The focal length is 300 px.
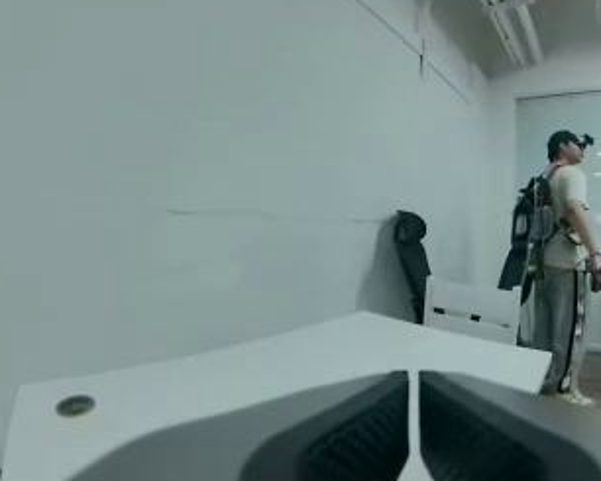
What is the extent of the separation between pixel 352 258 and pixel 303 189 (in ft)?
1.291

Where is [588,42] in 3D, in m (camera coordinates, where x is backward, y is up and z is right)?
(-1.532, 1.946, 2.485)

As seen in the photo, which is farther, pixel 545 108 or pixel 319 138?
pixel 545 108

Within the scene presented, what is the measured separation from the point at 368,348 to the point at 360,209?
0.787 metres

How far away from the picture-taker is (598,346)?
5.272 ft

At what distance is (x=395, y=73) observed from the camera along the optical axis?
1.439 m

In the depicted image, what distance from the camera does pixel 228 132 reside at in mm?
953

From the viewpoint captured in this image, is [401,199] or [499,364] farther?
[401,199]

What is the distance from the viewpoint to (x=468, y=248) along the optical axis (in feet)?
6.988

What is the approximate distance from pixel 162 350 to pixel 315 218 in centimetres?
68.7

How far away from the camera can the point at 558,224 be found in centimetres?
118.4

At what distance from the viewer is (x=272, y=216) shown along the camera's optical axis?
3.517 feet

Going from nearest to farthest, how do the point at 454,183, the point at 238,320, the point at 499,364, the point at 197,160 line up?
the point at 499,364, the point at 197,160, the point at 238,320, the point at 454,183

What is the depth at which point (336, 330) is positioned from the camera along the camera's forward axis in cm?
80.5

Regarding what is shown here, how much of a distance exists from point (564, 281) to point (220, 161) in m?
1.745

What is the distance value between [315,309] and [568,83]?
292.7cm

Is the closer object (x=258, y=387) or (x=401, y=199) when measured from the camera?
(x=258, y=387)

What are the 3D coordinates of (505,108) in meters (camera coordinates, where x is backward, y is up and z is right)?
(-2.220, 1.318, 1.886)

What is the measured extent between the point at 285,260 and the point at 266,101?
56.3 centimetres

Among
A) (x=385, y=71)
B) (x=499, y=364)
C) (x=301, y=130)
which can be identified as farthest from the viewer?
(x=385, y=71)

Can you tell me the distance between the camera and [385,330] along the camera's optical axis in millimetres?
777

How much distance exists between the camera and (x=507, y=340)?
77.7 centimetres

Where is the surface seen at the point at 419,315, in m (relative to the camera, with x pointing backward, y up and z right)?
(-1.369, -0.383, 0.568)
